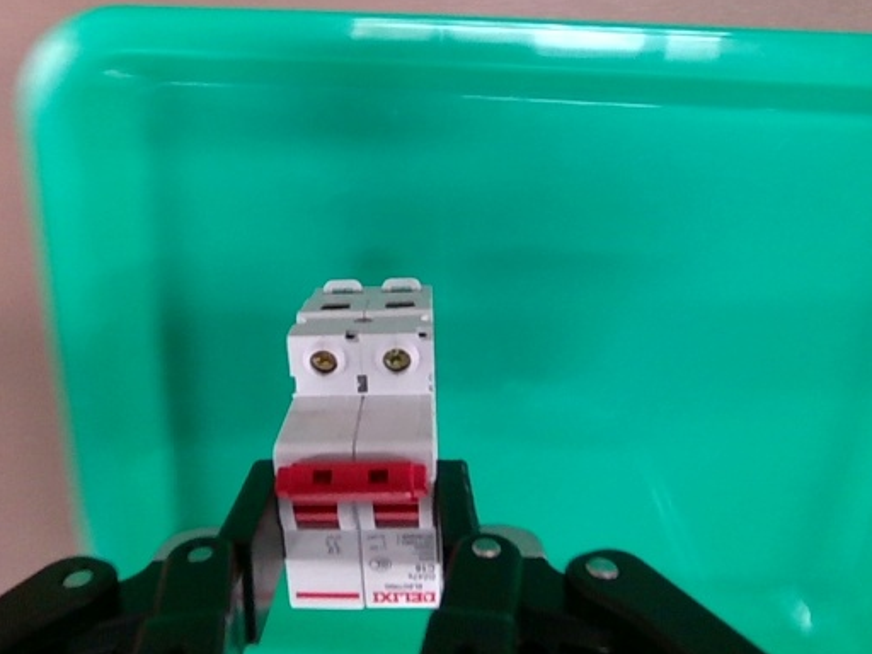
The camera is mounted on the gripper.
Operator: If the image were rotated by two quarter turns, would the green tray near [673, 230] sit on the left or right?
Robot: left
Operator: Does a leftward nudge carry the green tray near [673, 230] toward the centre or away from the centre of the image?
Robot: toward the centre
